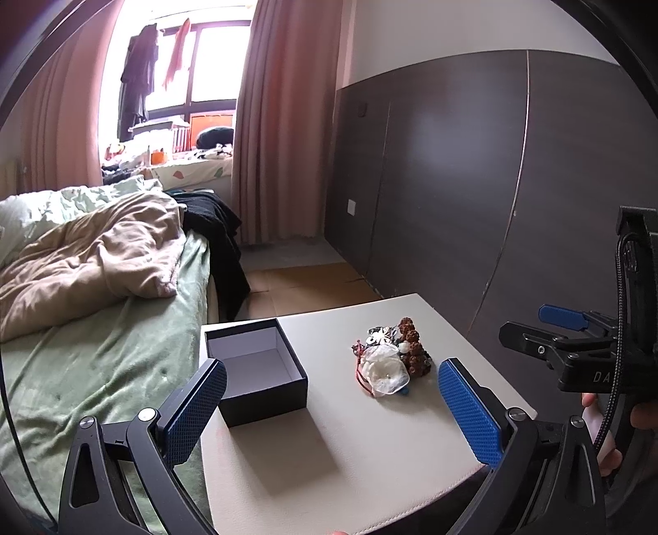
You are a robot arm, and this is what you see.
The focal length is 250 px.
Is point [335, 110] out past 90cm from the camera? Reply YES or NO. YES
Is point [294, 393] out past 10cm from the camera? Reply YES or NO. YES
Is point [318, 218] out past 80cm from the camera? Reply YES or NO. YES
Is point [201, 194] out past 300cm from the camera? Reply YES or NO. NO
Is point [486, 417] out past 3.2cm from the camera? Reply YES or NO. YES
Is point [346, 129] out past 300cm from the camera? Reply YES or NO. NO
